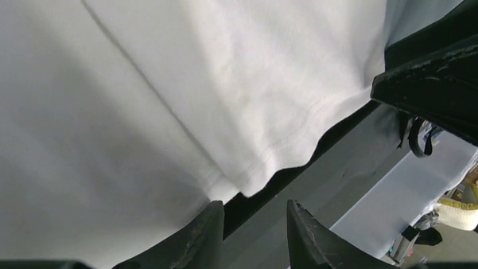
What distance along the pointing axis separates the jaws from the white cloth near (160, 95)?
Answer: 0.6 cm
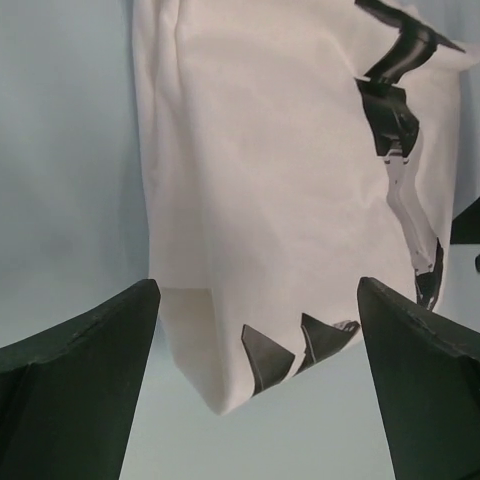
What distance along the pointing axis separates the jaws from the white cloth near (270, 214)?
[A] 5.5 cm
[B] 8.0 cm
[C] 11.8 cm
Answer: A
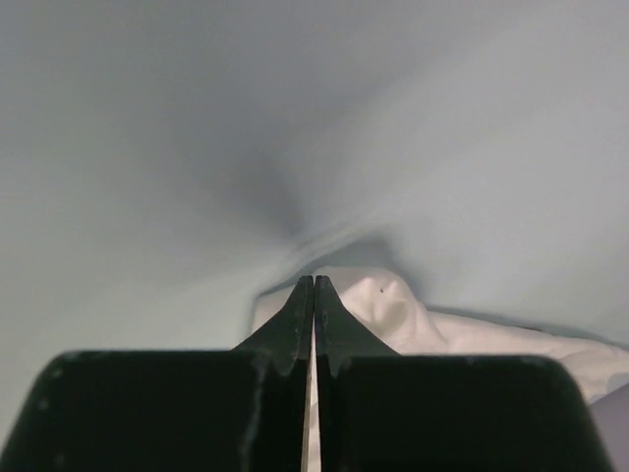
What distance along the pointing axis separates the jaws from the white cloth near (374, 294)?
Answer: 0.9 cm
